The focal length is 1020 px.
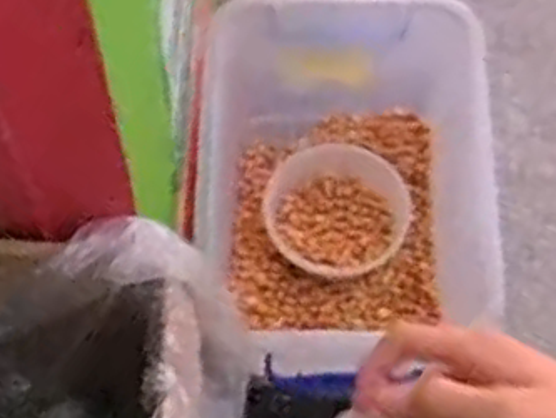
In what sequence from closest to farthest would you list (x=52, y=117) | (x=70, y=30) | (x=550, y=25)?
(x=70, y=30) → (x=52, y=117) → (x=550, y=25)

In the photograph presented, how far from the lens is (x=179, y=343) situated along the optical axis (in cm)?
73.9

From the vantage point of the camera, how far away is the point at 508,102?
1819mm

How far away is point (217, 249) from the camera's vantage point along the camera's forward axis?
1.196 meters

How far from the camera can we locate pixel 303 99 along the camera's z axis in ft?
4.108

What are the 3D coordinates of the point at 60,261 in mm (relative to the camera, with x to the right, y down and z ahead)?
(-159, 39, 735)

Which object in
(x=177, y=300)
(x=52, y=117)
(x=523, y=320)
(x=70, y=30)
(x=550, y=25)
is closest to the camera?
(x=70, y=30)

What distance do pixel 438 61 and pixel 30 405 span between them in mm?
583

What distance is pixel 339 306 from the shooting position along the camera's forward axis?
114.4cm

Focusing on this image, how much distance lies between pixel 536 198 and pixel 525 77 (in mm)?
241

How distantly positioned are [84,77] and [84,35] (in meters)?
0.037

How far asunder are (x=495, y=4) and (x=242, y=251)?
0.929m

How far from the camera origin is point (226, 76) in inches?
48.03

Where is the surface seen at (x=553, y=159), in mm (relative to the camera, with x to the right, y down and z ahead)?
(465, -83, 1773)

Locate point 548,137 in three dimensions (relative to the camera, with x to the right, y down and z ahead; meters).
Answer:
(0.463, -0.122, 1.796)

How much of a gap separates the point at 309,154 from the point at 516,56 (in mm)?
787

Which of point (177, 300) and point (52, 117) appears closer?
point (52, 117)

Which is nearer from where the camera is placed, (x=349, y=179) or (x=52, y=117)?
(x=52, y=117)

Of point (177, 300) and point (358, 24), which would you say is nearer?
point (177, 300)

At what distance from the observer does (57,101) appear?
0.632 metres

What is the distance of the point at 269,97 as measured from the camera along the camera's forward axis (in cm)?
125.2

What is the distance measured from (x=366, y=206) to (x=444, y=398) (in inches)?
28.83

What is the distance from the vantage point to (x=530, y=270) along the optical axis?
1.651 meters
